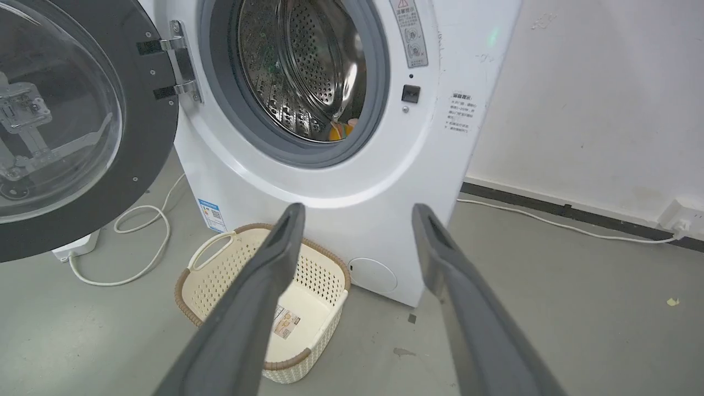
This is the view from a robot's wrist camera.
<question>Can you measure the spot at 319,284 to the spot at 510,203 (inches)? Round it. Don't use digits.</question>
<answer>twenty-nine inches</answer>
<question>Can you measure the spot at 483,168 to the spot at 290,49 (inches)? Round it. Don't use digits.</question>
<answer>twenty-nine inches</answer>
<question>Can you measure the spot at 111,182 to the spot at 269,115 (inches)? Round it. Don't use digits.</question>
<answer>twelve inches</answer>
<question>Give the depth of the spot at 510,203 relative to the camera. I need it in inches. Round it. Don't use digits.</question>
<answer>thirty-seven inches</answer>
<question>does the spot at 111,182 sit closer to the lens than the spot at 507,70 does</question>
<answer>yes</answer>
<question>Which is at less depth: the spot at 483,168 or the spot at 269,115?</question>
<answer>the spot at 269,115</answer>
